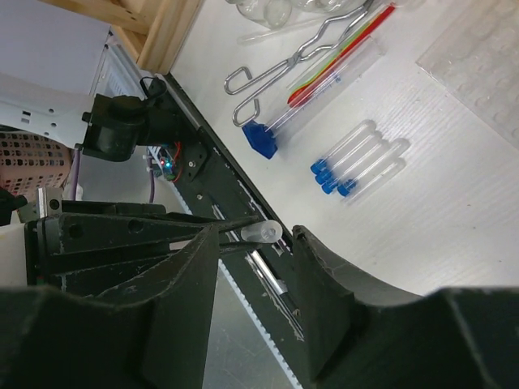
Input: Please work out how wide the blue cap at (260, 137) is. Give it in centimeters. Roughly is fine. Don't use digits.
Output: Five centimetres
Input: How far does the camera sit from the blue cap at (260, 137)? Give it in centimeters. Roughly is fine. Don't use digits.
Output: Thirty-eight centimetres
